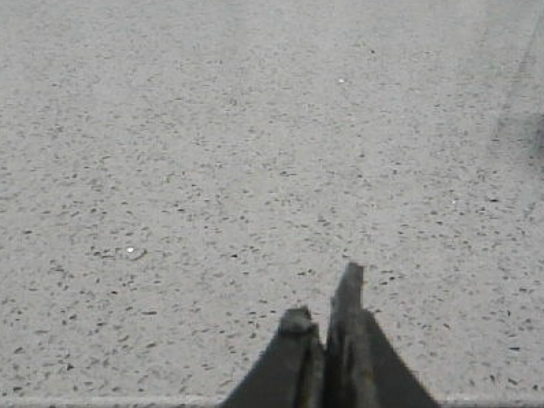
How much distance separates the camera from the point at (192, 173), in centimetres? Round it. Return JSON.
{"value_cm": 29}
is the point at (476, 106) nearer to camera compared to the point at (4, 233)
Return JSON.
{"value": false}
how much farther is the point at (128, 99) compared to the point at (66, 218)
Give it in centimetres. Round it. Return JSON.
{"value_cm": 10}
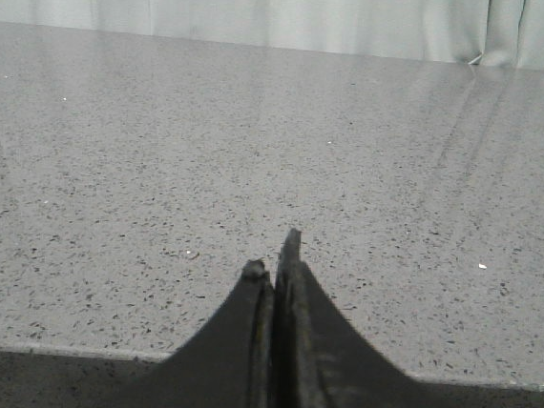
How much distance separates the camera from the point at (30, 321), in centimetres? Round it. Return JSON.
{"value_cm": 20}
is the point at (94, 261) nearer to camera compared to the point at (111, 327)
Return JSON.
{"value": false}
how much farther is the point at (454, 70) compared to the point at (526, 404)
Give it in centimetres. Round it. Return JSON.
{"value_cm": 51}
